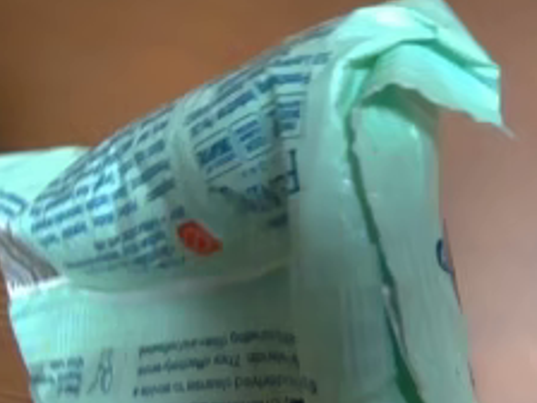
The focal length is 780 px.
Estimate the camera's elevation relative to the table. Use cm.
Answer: 40.5 cm.
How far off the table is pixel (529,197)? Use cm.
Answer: 0.0 cm.
